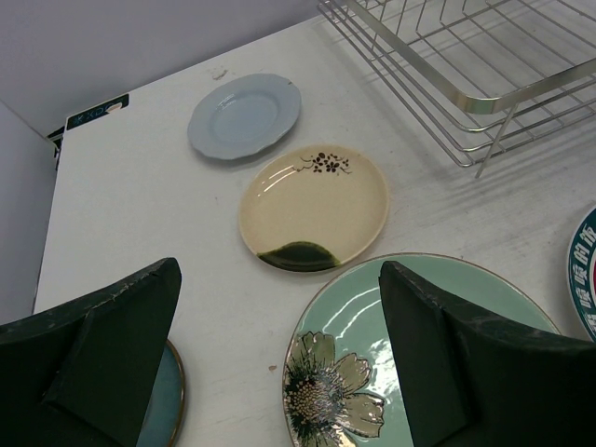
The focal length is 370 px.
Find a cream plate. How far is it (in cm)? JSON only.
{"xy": [315, 207], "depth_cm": 37.3}
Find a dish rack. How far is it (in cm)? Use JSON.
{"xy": [494, 74], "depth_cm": 41.3}
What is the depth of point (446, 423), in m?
0.085
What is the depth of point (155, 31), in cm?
53.5
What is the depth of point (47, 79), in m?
0.543
